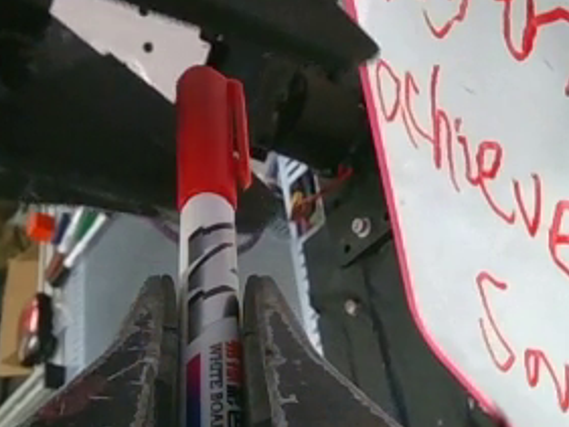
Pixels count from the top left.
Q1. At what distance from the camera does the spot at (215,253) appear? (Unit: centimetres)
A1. It's 14.6cm away.

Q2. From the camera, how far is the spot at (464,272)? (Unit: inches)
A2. Somewhere near 15.4in.

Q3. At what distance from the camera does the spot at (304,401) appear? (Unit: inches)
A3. It's 3.6in away.

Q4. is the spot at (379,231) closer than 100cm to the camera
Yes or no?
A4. Yes.

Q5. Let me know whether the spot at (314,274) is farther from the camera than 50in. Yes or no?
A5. No.

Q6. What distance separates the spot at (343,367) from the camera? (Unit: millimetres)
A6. Close to 578mm.

